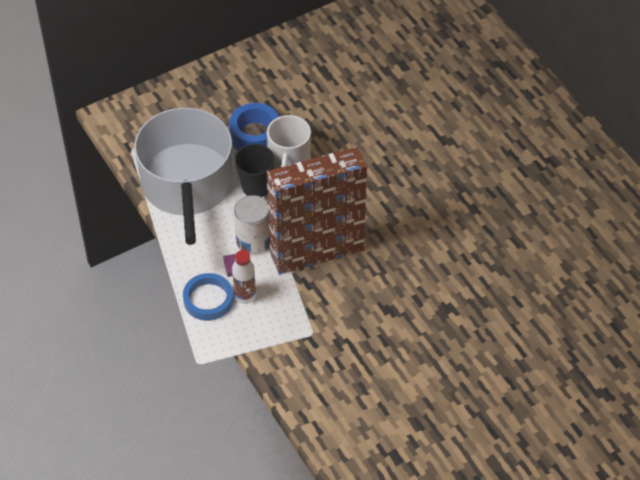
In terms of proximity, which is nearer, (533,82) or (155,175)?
(155,175)

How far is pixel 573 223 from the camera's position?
330.8cm

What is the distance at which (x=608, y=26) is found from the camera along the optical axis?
10.729 feet

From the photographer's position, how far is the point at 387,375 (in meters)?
3.089

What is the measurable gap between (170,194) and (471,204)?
2.060 ft

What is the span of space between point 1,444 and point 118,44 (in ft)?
3.278

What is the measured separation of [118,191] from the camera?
12.870ft

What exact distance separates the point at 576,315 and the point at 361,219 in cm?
46.8

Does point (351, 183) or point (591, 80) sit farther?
point (591, 80)

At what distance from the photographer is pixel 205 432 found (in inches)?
149.71

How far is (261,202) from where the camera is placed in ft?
10.504

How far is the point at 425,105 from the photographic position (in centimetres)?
350.2

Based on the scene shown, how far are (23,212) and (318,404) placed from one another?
1439 millimetres

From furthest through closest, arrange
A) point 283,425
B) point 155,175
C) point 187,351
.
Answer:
point 187,351 → point 155,175 → point 283,425

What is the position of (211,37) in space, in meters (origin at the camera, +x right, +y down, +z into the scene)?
(-0.251, -0.469, 3.693)

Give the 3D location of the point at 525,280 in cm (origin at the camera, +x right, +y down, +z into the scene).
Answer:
(41.5, 8.2, 322.2)

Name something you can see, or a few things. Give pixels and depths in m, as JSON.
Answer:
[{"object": "can", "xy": [252, 224], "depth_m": 3.173}, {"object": "cup", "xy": [254, 168], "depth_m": 3.360}]

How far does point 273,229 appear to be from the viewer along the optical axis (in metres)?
3.144
